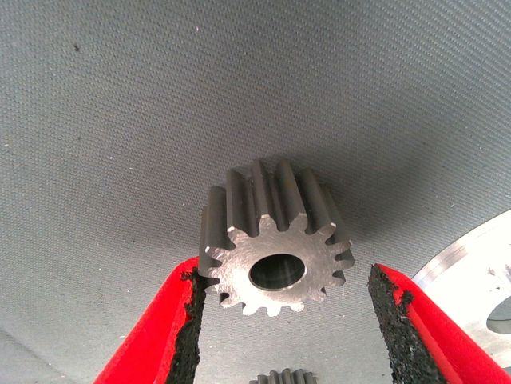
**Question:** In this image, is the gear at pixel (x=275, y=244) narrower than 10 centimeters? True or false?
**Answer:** true

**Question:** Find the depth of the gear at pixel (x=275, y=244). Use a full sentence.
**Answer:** The distance from the camera to the gear at pixel (x=275, y=244) is 7.7 centimeters.

